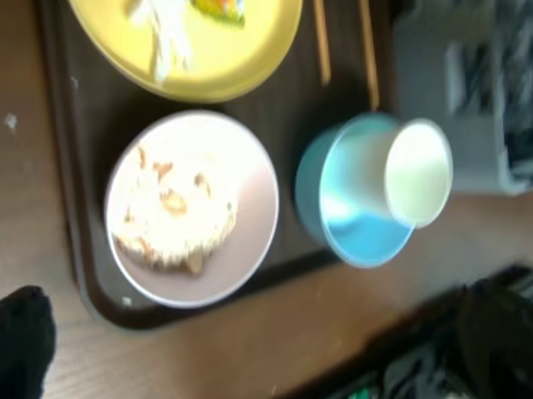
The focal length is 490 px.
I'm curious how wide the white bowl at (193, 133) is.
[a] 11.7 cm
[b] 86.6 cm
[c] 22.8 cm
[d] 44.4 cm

[a]

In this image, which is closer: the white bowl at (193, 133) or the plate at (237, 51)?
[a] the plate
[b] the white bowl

[b]

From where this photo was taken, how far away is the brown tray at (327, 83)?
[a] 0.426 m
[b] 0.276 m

[a]

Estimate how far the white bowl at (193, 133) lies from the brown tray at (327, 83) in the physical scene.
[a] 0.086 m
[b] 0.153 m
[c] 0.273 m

[b]

